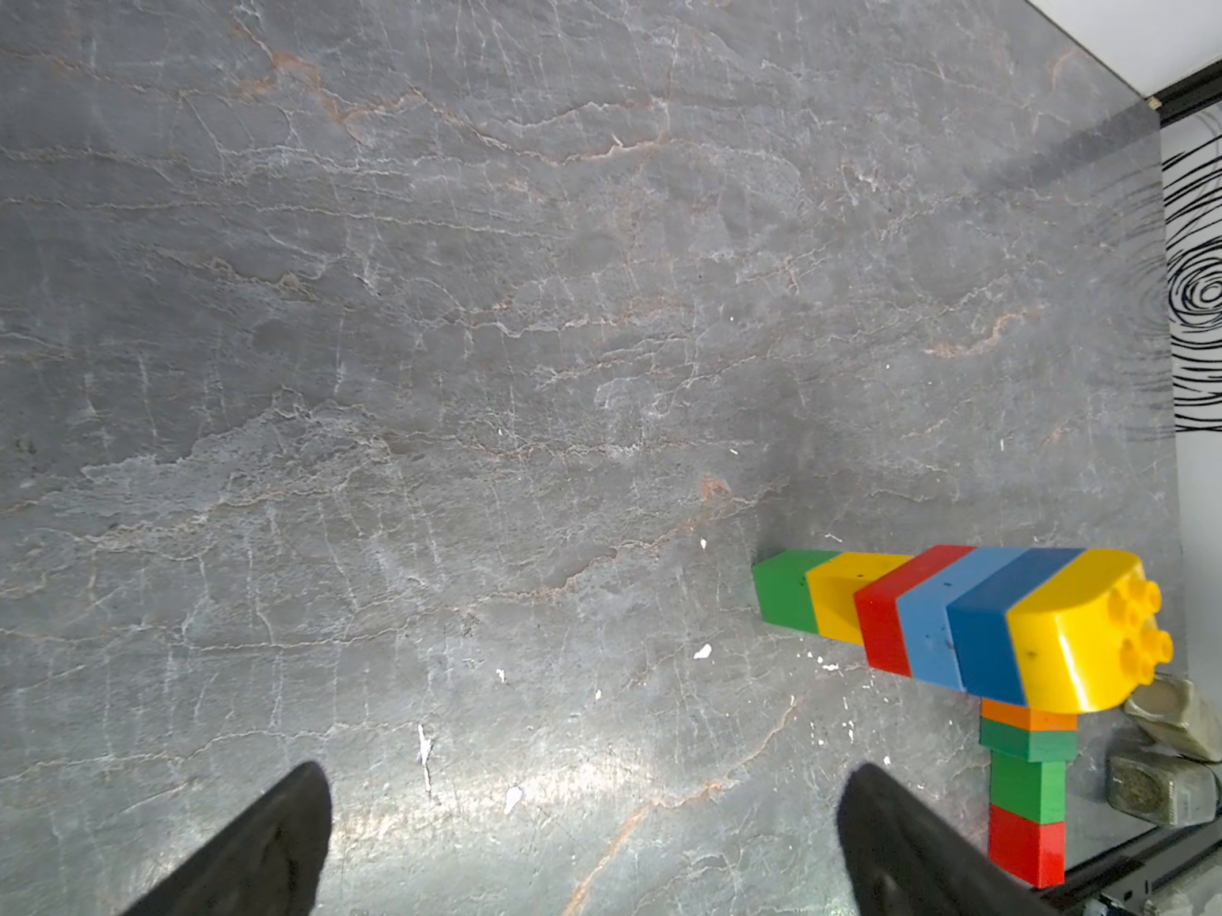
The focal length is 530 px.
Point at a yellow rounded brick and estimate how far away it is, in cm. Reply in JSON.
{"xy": [1088, 641], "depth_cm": 16.5}
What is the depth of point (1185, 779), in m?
0.438
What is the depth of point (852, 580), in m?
0.238
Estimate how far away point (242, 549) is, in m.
0.194
